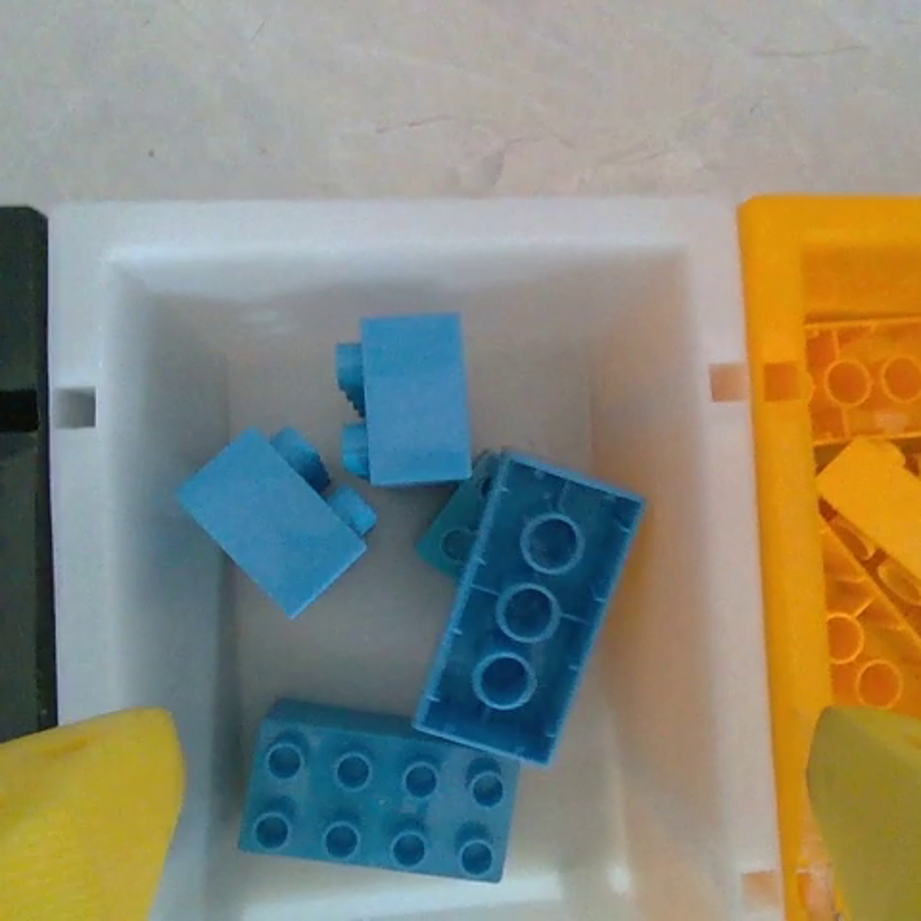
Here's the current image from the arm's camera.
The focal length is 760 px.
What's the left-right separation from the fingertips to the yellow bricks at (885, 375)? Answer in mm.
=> Right 96 millimeters
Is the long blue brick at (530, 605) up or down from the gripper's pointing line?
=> Down
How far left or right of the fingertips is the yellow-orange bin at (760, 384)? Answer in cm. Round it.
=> Right 5 centimeters
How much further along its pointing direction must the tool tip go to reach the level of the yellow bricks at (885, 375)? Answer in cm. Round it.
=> ~11 centimeters
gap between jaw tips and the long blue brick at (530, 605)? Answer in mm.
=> ~66 millimeters
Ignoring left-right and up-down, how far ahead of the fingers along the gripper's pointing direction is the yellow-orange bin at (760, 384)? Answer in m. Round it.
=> ~0.06 meters
